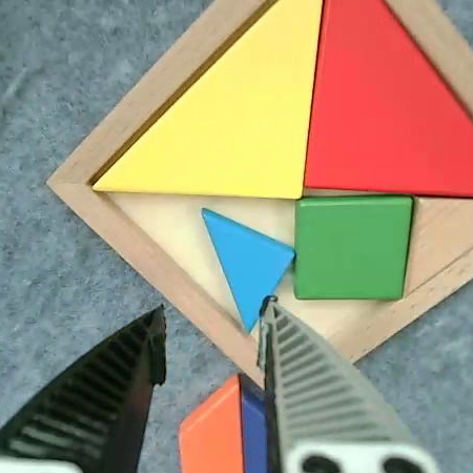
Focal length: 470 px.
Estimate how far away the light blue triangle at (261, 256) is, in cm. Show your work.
Real size ≈ 2.3 cm
Edges: (223, 271), (288, 246)
Size in pixels = √((288 - 223)² + (271 - 246)²) = 70 px
Distance from the camera = focal length · real size / size in pixels = 470 · 2.3 / 70 = 15.4 cm
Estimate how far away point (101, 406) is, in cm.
9.2
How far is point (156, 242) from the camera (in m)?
0.166
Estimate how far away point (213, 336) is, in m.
0.174
